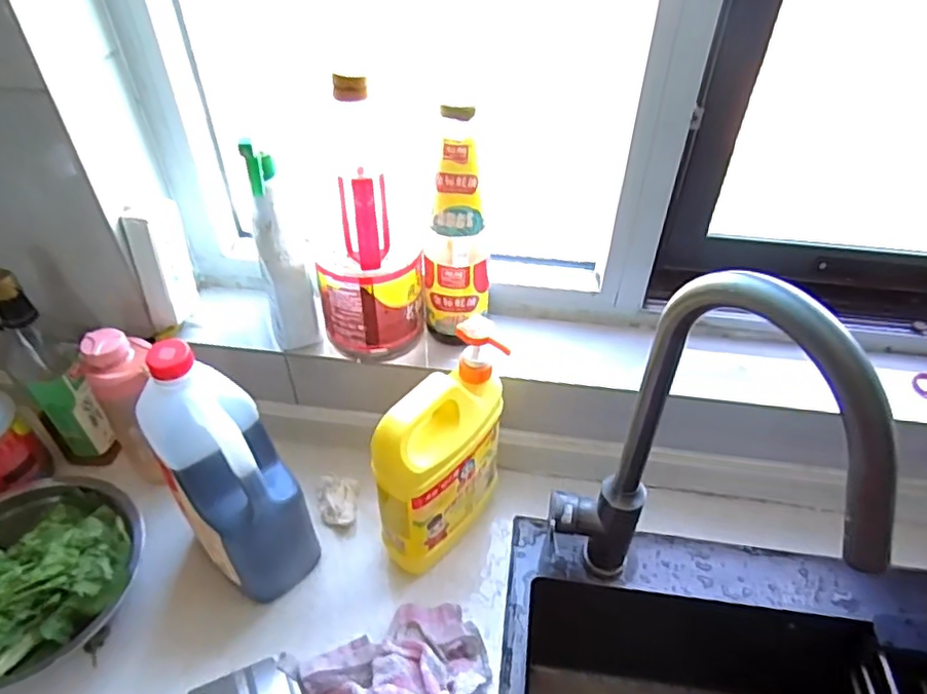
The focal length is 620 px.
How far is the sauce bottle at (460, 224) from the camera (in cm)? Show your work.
Endpoints: (457, 106), (455, 343)
Actual span ≈ 24.4 cm
Span in pixels = √((457 - 455)² + (343 - 106)²) = 237 px
Depth = focal length · actual span / span in pixels = 620 · 24.4 / 237 = 63.8 cm
